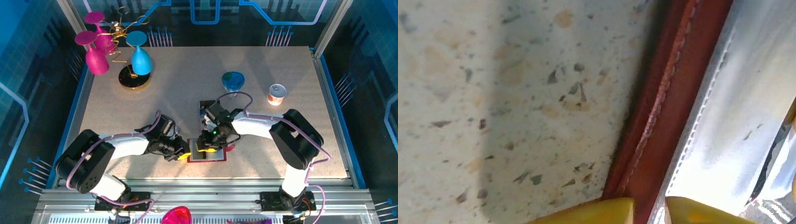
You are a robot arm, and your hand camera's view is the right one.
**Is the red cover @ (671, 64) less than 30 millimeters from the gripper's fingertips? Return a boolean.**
false

